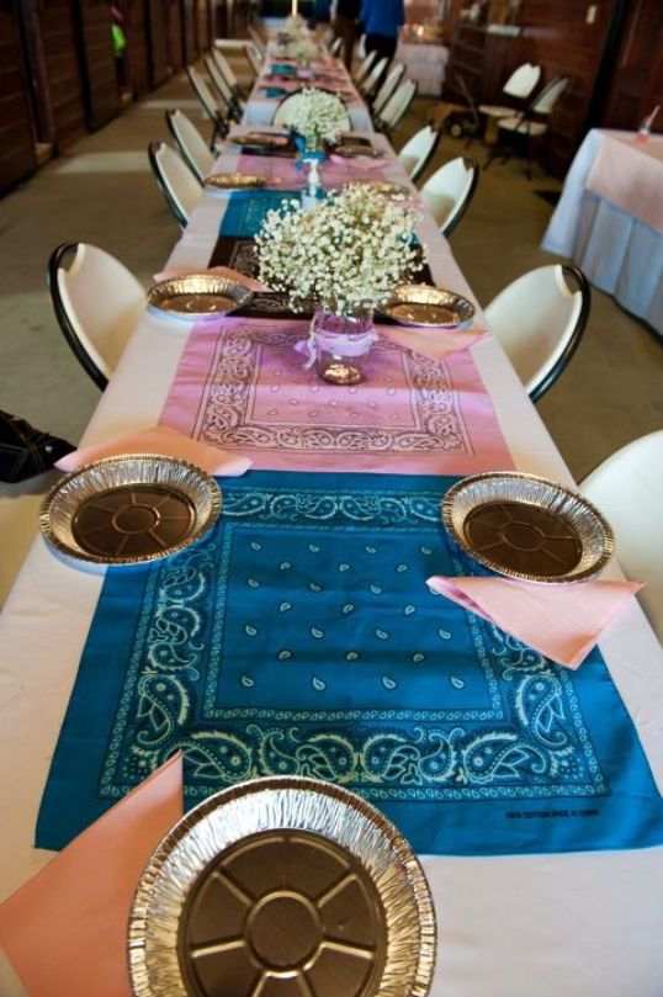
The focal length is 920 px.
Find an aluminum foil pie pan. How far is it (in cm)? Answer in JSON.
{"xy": [130, 509], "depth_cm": 117.1}
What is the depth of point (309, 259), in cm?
134.2
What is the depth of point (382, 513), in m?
1.21
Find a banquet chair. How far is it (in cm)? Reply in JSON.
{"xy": [94, 306], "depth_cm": 179.3}
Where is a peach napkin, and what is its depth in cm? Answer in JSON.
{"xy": [542, 610], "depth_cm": 107.1}
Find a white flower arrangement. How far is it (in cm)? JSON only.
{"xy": [339, 250], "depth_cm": 133.3}
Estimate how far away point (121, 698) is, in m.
0.97
